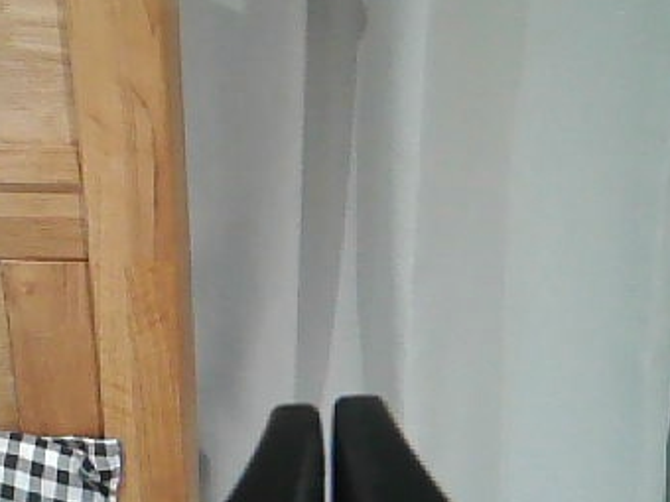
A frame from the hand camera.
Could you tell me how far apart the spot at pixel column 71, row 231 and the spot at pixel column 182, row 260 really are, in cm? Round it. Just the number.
8
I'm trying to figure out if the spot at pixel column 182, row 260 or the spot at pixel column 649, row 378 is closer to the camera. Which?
spot at pixel column 182, row 260
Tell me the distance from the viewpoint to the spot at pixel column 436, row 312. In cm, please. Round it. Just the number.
77
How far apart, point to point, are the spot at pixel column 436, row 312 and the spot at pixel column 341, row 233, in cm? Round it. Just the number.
10
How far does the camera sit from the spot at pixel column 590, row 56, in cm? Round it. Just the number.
74
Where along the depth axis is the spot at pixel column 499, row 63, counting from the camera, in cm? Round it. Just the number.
74
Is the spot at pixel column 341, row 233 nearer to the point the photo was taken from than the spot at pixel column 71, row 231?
no
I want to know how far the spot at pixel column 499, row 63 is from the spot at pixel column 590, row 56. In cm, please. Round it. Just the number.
7
